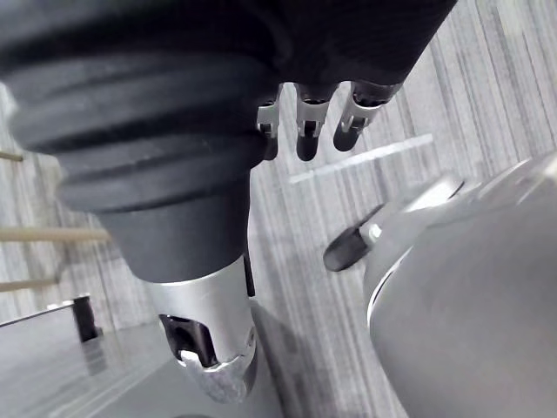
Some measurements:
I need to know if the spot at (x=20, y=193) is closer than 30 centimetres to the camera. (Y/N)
N
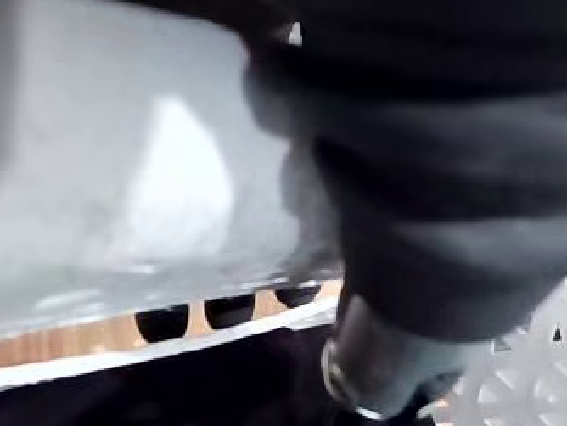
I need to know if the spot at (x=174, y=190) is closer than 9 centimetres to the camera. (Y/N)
Y
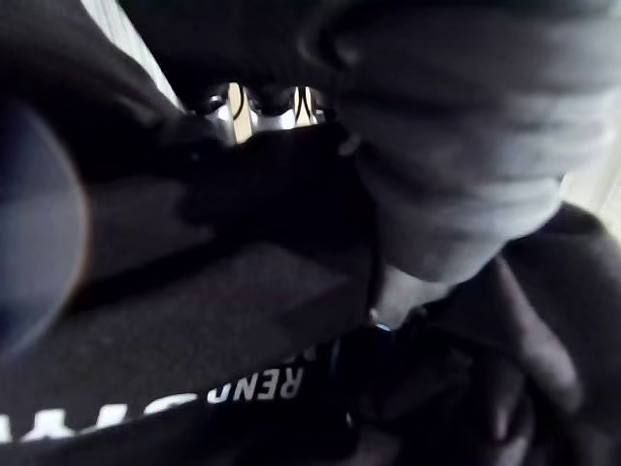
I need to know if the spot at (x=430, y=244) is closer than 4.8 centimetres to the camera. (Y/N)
N
